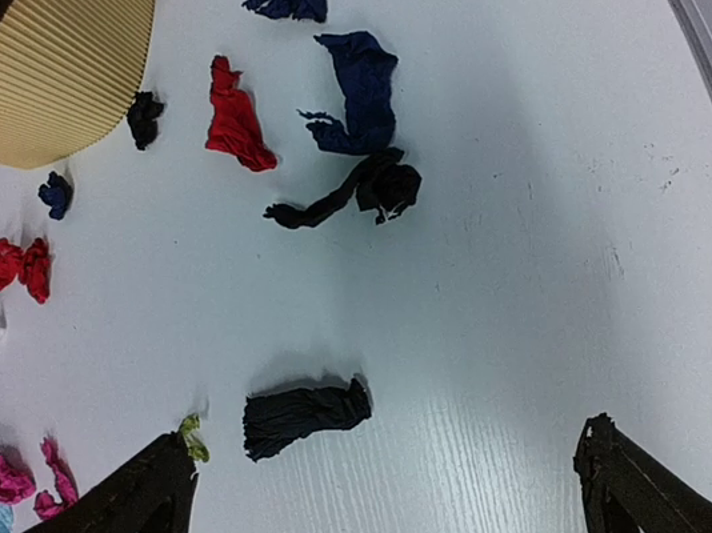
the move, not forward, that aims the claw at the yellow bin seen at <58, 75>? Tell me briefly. Roughly 0.218 meters left and 0.076 meters up.
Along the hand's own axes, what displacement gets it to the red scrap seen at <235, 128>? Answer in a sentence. The move is 0.094 meters left, 0.025 meters up and 0.217 meters forward.
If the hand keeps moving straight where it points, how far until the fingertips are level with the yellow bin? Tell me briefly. 0.204 meters or so.
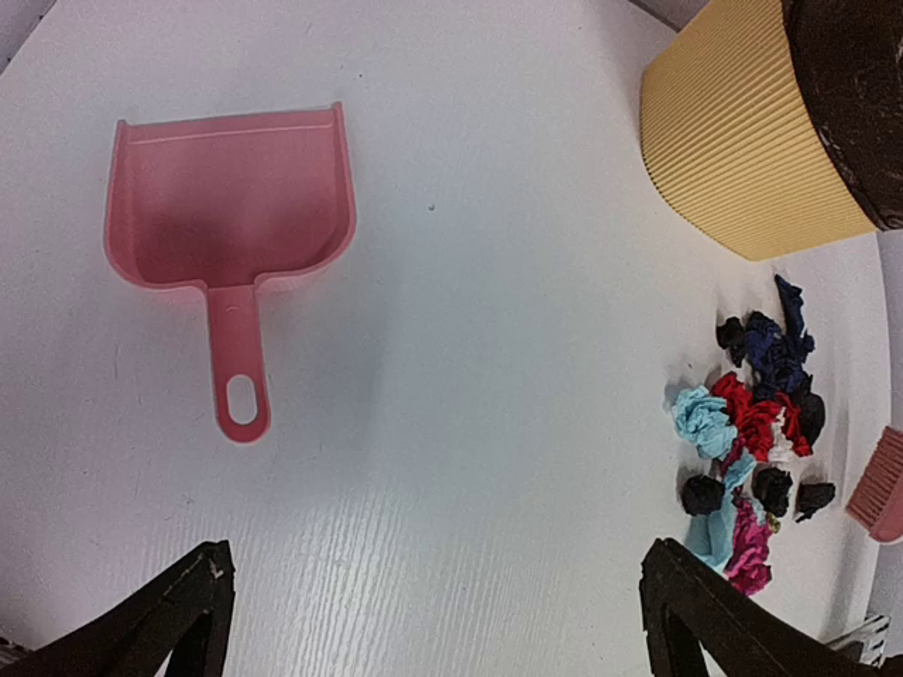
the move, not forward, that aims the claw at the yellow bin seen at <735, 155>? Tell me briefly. Roughly 0.220 meters right and 0.080 meters up.
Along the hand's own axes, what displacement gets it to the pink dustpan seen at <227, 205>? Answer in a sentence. The move is 0.122 meters left, 0.045 meters up and 0.199 meters forward.
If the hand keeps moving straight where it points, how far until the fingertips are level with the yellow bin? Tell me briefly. 0.259 meters or so.
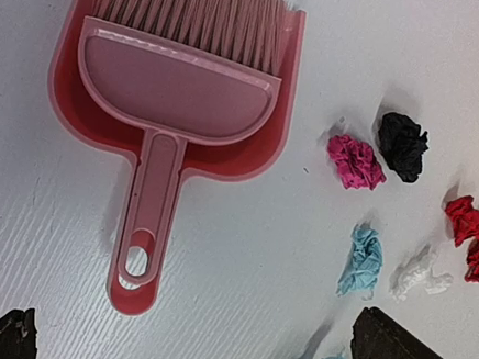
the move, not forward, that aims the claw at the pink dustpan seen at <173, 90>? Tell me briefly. Roughly 0.012 meters left and 0.027 meters up.
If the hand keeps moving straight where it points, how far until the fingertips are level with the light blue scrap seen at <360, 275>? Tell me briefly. 0.121 meters or so.
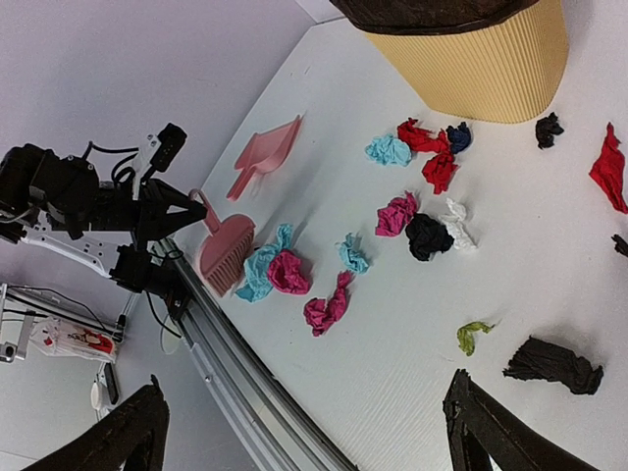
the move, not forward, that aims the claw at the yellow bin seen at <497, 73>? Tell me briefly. Roughly 0.190 meters right and 0.112 meters up.
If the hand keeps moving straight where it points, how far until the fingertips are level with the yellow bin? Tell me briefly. 0.247 meters or so.
